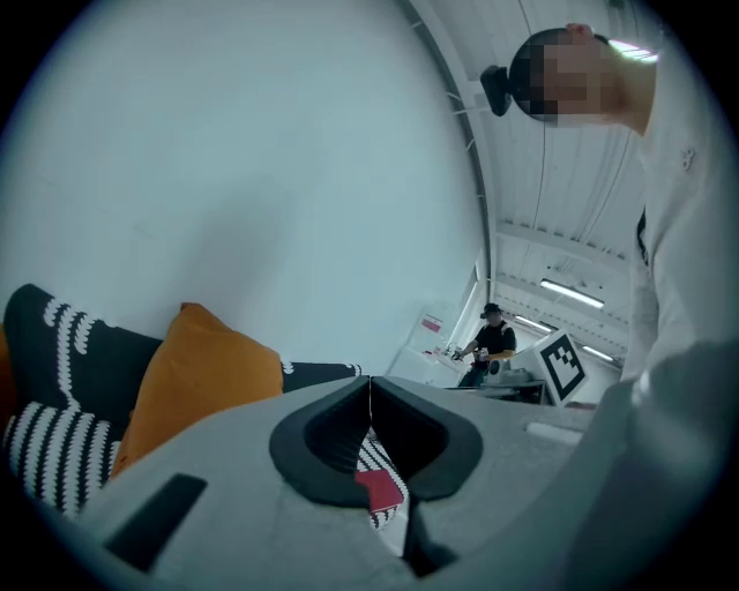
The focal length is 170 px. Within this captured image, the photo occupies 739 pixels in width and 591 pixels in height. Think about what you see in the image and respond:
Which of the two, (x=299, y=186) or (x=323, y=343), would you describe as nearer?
(x=299, y=186)

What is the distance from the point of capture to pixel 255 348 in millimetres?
504

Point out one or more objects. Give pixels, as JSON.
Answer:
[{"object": "person", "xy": [495, 341]}, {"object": "orange cushion", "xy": [198, 369]}]

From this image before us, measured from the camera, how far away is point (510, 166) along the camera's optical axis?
1327 mm

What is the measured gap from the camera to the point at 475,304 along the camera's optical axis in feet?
13.781

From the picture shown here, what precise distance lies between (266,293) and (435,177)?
1.300m

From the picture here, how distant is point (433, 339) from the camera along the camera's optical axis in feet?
4.470

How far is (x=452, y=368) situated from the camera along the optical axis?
2038 millimetres

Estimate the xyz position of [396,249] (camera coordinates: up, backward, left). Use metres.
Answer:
(0.262, -1.022, -0.158)

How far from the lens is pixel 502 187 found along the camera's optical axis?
1.657 metres

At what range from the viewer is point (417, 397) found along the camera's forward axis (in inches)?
3.13

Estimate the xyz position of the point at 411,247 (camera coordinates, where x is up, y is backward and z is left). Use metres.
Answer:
(0.307, -1.126, -0.276)

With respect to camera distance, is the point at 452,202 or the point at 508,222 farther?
the point at 508,222

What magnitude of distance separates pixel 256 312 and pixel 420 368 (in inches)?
48.57

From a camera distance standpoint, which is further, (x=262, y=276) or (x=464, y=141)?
(x=464, y=141)

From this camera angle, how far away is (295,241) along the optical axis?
0.592m

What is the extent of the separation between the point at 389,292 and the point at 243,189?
35.99 inches

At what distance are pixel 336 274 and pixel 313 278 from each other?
0.115 m
